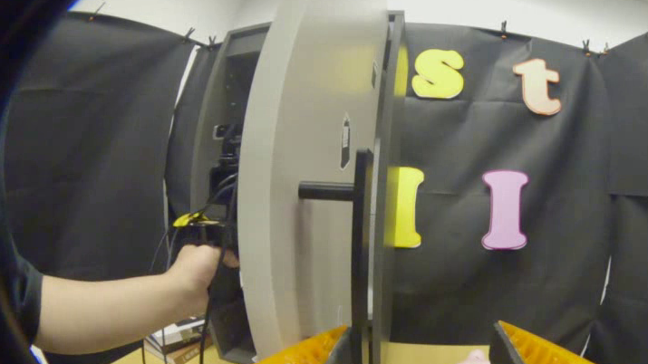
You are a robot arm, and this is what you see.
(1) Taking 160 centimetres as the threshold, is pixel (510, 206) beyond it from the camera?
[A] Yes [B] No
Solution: [B]
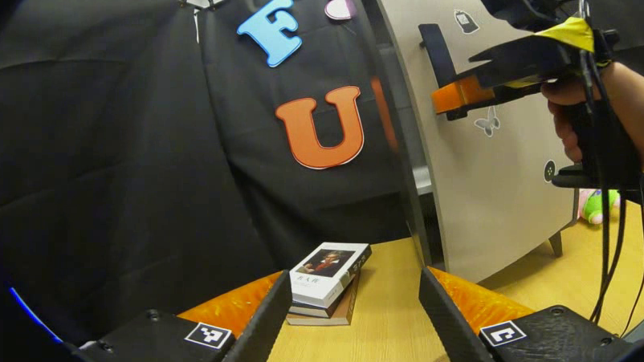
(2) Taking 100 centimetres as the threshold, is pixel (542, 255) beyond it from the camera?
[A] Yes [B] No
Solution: [B]
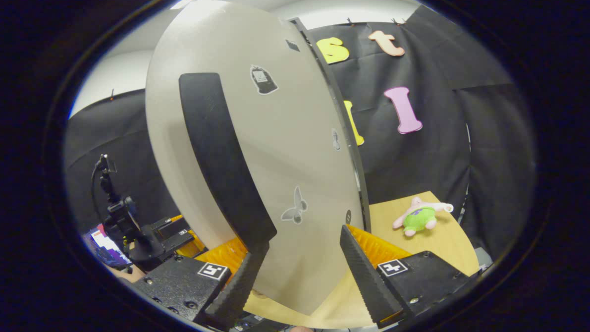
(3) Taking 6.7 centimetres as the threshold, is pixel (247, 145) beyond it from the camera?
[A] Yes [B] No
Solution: [A]
